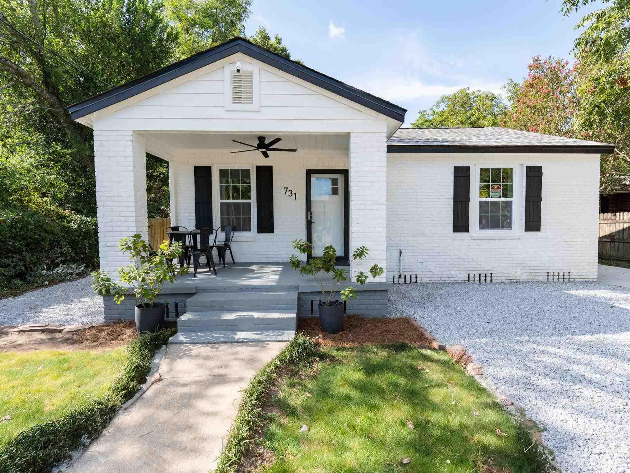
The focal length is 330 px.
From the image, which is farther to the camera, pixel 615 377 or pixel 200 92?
pixel 200 92

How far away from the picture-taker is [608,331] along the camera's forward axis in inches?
174

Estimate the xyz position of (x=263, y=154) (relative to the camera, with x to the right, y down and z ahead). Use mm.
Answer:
(-1049, -1667, 6840)

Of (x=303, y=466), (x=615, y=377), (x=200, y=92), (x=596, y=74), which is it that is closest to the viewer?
(x=303, y=466)

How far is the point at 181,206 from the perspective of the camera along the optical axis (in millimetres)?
7453

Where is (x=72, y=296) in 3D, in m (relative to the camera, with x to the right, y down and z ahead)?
(-4.72, 1.17, 6.60)

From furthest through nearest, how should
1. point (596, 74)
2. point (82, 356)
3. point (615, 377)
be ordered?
1. point (596, 74)
2. point (82, 356)
3. point (615, 377)

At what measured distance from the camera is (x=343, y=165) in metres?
7.42

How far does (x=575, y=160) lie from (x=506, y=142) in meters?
1.61

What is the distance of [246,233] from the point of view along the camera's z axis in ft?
24.7

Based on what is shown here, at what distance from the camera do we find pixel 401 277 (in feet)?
24.3

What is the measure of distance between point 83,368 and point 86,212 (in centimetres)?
957

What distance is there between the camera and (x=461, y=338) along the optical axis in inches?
167

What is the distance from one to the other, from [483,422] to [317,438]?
4.00ft

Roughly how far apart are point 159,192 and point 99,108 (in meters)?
12.7

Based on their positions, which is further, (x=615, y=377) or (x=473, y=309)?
(x=473, y=309)

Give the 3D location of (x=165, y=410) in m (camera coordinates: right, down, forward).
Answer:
(-1.19, 1.38, 2.70)

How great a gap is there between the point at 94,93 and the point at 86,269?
19.7ft

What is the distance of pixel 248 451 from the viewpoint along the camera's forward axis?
2171 mm

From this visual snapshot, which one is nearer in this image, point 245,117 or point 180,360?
point 180,360

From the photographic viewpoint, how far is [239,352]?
3727 millimetres

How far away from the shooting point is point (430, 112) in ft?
79.8

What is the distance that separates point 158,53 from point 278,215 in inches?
363
